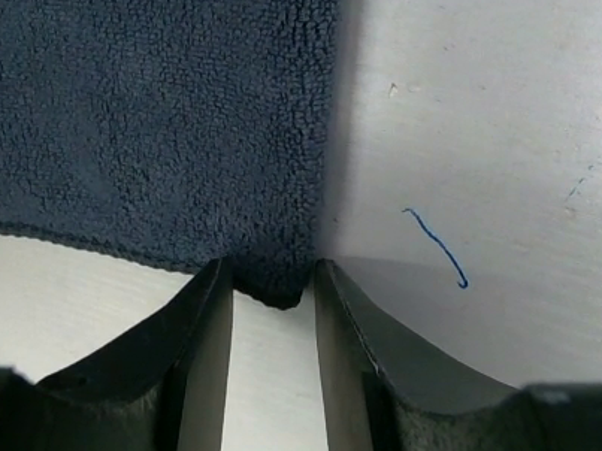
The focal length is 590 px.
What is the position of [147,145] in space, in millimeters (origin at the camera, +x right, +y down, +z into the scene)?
(-40, -21, 149)

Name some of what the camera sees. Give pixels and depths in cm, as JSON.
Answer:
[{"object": "towel", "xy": [87, 45], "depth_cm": 14.2}]

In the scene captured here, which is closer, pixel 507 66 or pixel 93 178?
pixel 507 66

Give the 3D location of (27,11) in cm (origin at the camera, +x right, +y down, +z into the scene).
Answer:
(-6.9, -5.4, 14.3)

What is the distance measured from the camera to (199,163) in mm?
147

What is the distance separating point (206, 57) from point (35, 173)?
6.8 cm

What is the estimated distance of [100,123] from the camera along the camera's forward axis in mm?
151

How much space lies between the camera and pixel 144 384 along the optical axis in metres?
0.072

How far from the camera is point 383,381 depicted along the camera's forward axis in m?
0.075

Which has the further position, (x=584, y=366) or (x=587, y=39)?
(x=584, y=366)

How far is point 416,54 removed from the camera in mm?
122

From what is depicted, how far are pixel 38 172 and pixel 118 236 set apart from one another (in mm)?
30

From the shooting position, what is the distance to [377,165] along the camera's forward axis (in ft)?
0.445

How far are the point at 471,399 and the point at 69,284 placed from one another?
6.83 inches

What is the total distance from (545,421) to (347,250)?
115 millimetres

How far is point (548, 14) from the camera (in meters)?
0.110

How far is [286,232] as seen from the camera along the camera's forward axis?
5.78 inches

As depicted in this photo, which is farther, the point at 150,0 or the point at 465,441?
the point at 150,0
